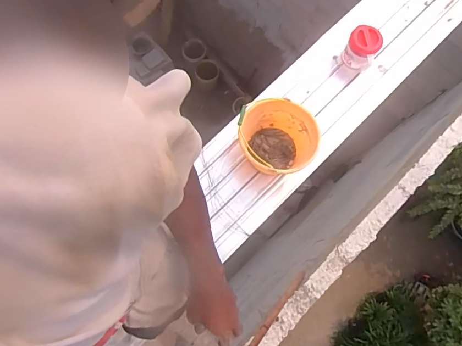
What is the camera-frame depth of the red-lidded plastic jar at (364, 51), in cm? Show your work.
Edge pixels: (372, 26), (352, 70)
Physical span across the line of sight ≈ 20.3 cm
Apparent span = sqrt((372 - 352)^2 + (70 - 26)^2) = 48 px
Focal length ≈ 380 px
Depth = focal length * physical span / apparent span = 380 * 20.3 / 48 = 160.7 cm
